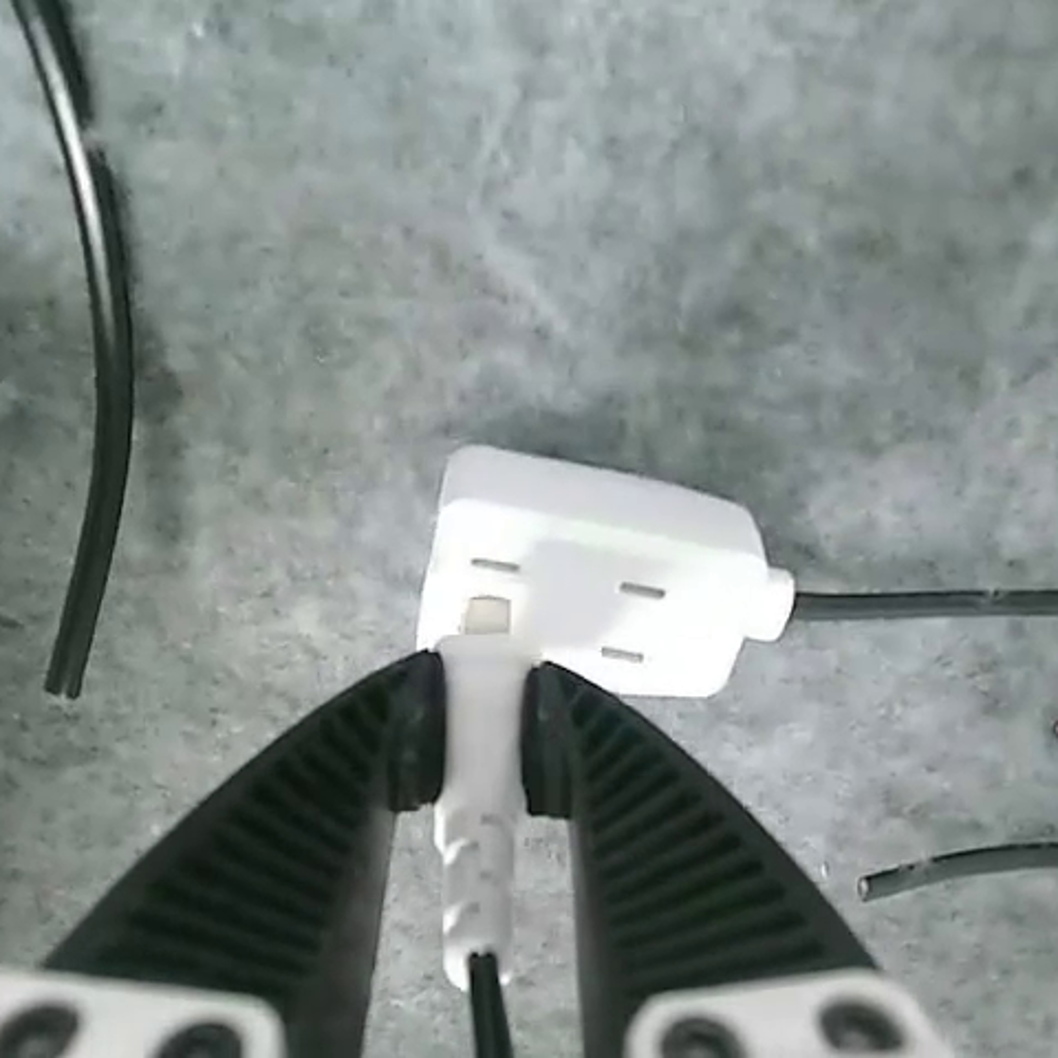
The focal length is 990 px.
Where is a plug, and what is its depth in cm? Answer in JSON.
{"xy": [635, 583], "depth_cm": 14.2}
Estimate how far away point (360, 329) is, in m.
0.143
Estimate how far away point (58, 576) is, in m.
0.164
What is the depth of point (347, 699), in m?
0.116
